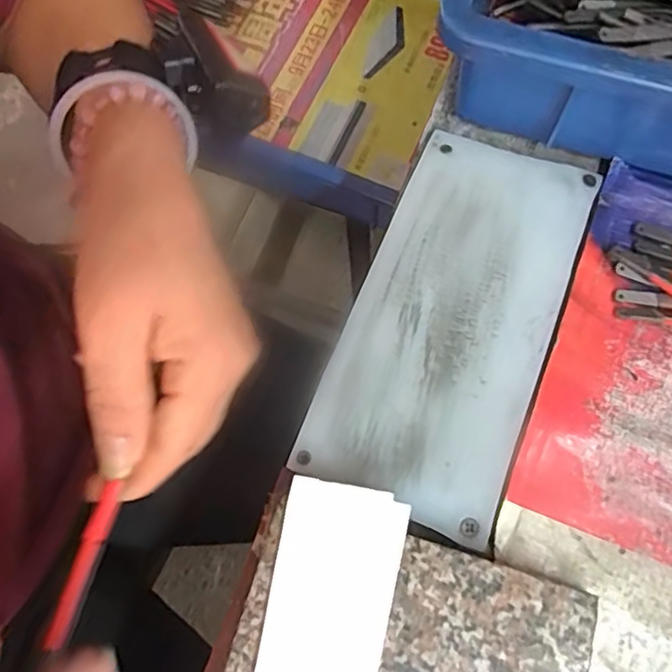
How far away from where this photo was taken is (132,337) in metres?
0.208

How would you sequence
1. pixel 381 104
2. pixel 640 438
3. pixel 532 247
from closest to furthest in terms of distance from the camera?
pixel 640 438, pixel 532 247, pixel 381 104

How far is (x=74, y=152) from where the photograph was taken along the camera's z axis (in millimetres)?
261

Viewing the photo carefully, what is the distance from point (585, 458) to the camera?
0.876 ft

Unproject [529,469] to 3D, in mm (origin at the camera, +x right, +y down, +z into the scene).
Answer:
(88, 61, 265)

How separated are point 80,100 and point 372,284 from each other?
155 mm

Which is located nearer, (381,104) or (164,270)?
(164,270)

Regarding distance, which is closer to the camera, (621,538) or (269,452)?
(621,538)

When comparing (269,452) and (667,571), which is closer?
(667,571)

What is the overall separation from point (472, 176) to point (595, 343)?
0.106m

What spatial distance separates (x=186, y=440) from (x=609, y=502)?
0.188 meters

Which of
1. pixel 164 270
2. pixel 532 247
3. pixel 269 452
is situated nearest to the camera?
pixel 164 270

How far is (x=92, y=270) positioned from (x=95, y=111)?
87 mm

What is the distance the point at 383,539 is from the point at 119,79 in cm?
22.7

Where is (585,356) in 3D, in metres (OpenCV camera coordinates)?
(0.120, 0.010, 0.281)

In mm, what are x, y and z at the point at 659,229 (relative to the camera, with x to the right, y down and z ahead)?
(167, -55, 300)

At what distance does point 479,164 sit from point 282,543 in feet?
0.705

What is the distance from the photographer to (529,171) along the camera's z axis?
1.013ft

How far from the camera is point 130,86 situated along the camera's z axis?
0.839 feet

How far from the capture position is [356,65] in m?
0.564

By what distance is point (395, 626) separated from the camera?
0.228m

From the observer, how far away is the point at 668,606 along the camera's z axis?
249 millimetres

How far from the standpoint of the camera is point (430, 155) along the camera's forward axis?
31.6 centimetres
